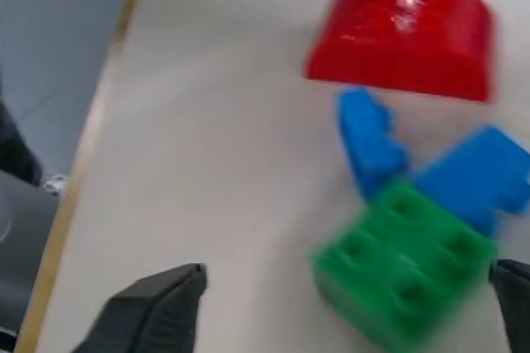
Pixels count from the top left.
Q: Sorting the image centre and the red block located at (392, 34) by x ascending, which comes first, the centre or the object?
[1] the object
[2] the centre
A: [2]
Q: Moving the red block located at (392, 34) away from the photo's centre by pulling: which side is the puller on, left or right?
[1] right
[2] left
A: [1]
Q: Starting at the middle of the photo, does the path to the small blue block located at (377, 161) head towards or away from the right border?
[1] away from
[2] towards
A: [2]
